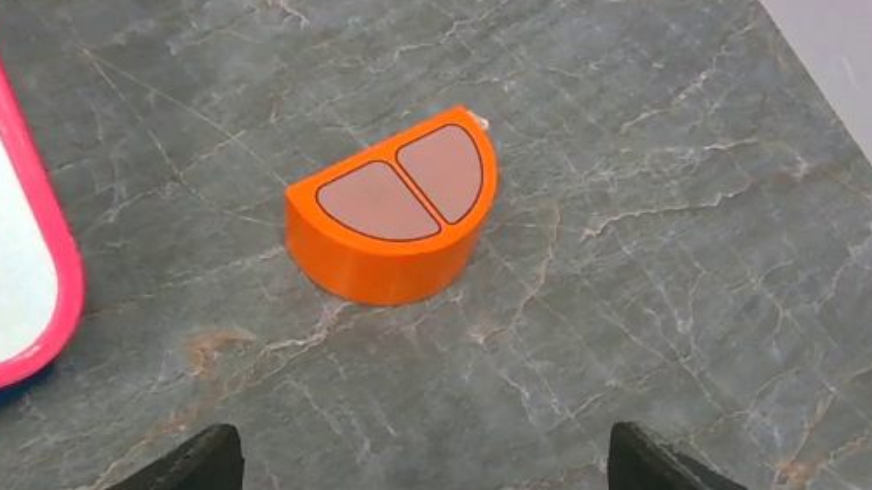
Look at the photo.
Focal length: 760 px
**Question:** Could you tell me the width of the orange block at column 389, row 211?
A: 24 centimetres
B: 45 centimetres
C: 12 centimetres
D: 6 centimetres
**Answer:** D: 6 centimetres

